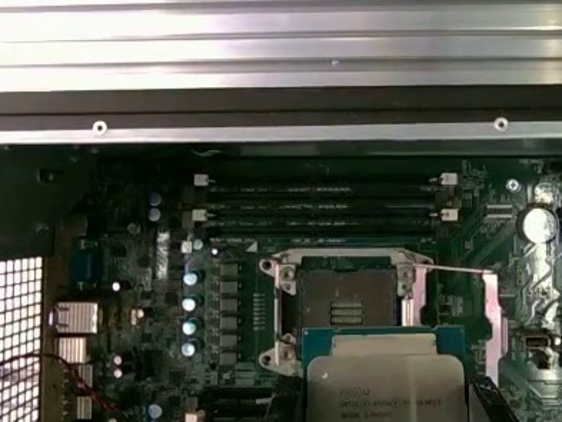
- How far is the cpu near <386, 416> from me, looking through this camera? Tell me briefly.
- The cpu near <386, 416> sits about 151 millimetres away.
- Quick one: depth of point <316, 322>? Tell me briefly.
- Point <316, 322> sits about 336 millimetres away.
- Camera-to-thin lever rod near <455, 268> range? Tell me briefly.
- About 328 millimetres from the camera.
